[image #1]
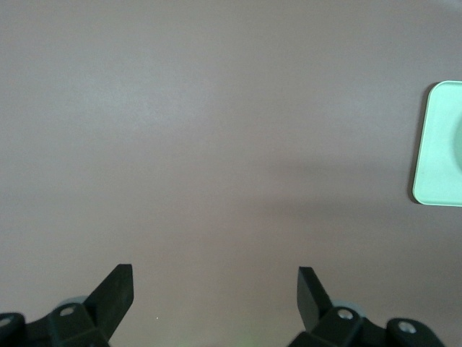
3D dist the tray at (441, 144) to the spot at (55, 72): 83.9 cm
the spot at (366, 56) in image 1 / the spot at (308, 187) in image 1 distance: 29.7 cm
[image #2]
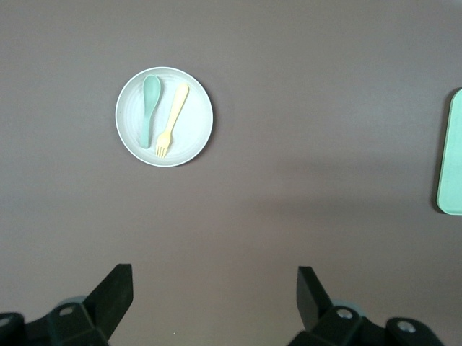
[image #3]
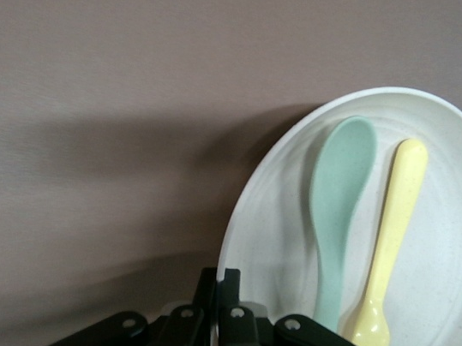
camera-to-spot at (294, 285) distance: 18.4 cm
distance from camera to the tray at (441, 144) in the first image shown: 60.5 cm
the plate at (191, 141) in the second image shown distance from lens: 59.0 cm
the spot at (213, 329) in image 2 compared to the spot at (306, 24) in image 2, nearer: the spot at (306, 24) in image 2
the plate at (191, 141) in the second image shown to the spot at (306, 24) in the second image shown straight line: 32.8 cm
